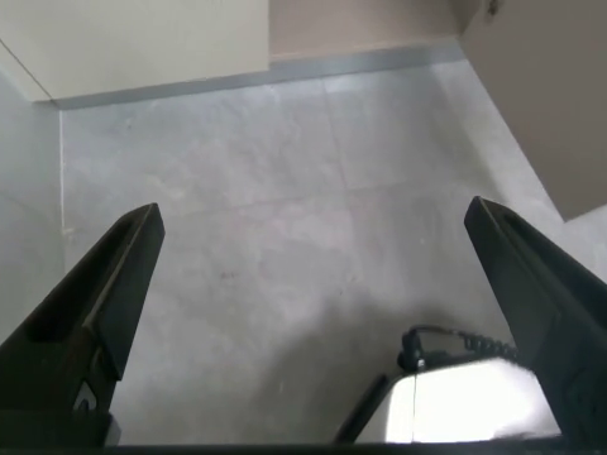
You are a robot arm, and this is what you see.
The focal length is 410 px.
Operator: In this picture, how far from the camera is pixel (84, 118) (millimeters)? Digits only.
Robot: 829
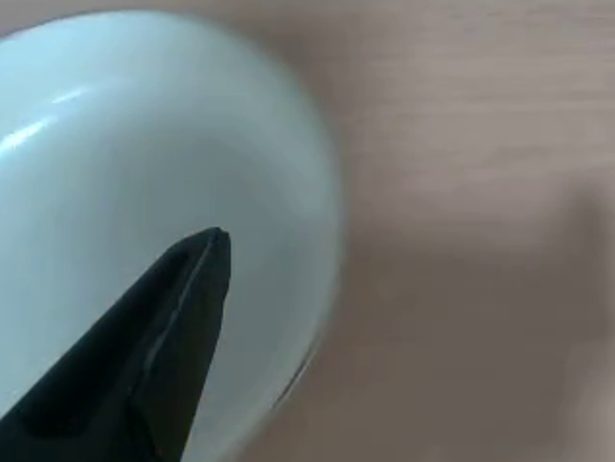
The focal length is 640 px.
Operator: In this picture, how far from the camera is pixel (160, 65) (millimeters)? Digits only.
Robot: 197
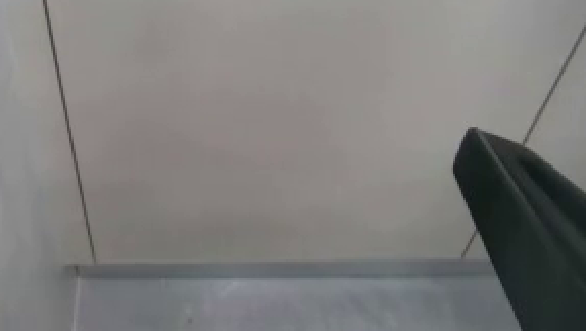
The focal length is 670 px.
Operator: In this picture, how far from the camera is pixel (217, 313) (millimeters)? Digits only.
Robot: 790
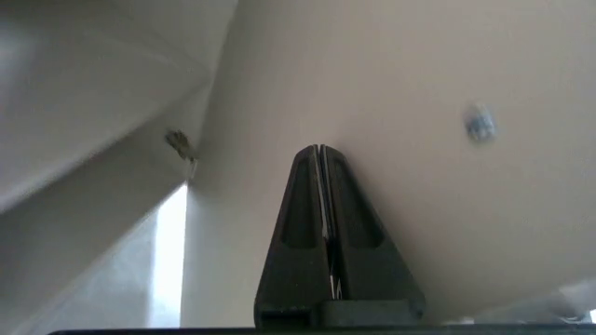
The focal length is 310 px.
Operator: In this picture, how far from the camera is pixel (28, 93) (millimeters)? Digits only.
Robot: 317
